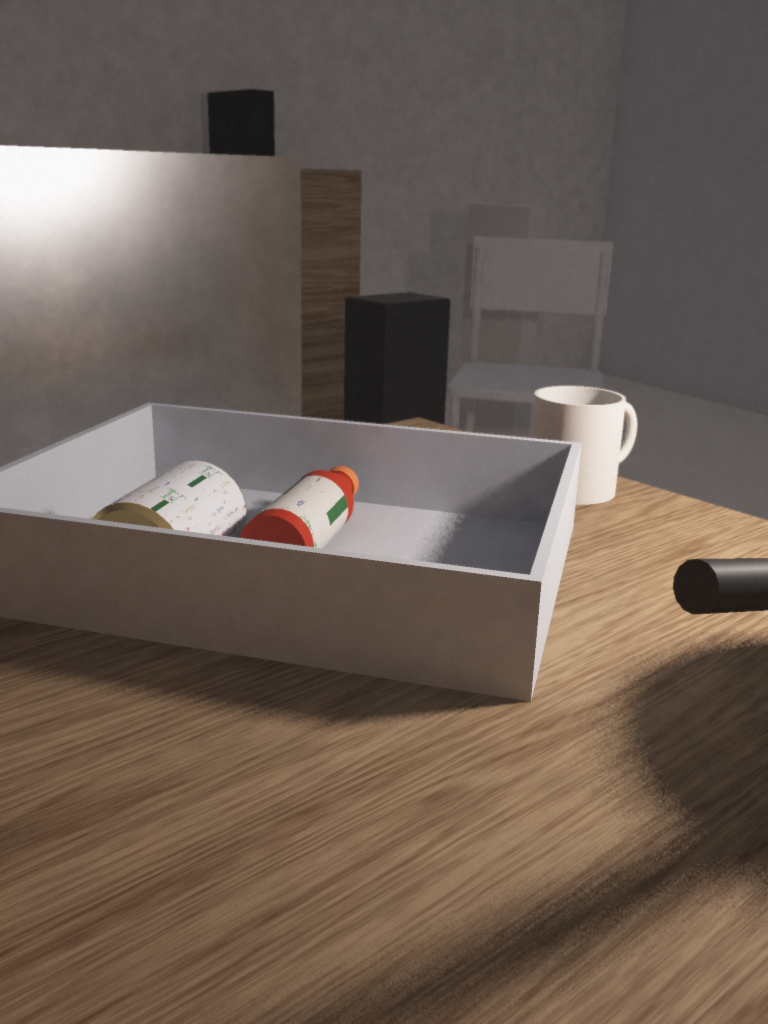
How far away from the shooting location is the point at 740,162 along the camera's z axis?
14.268 ft

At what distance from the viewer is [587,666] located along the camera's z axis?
582 millimetres

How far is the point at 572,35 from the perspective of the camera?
15.196ft

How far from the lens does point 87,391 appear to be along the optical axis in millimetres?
1152

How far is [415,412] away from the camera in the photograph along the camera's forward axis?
2375 mm

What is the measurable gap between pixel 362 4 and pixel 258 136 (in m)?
1.009

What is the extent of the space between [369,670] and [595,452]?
0.384 metres

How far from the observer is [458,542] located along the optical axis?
765 mm

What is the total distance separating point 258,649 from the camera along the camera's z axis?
1.901 feet

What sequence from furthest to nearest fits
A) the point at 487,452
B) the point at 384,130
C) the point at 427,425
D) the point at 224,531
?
1. the point at 384,130
2. the point at 427,425
3. the point at 487,452
4. the point at 224,531

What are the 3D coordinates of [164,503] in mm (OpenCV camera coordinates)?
(-145, -6, 625)

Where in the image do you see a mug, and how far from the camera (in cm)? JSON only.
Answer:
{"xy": [588, 431], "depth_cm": 84.7}

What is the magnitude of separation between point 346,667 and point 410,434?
11.90 inches

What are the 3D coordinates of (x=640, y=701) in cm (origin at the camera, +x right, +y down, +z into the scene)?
(14.8, 10.9, 54.5)

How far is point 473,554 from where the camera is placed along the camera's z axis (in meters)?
0.742

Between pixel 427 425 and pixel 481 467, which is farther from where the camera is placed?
pixel 427 425

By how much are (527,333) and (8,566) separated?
2.940 metres

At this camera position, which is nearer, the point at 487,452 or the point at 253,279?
the point at 487,452
